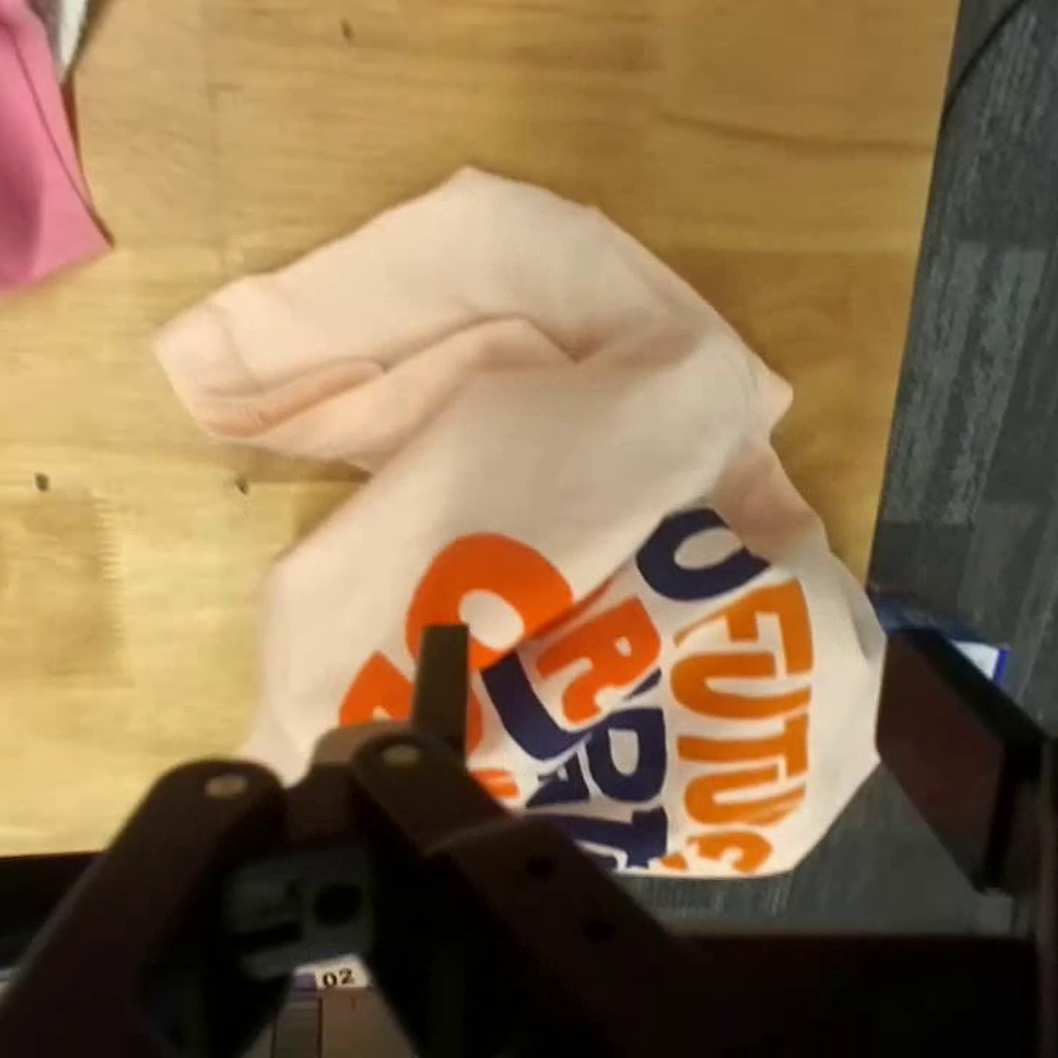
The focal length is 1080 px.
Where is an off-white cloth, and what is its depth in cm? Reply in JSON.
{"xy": [482, 354], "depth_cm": 33.9}
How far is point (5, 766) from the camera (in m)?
0.398
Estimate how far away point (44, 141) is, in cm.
32.1
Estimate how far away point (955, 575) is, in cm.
155.3
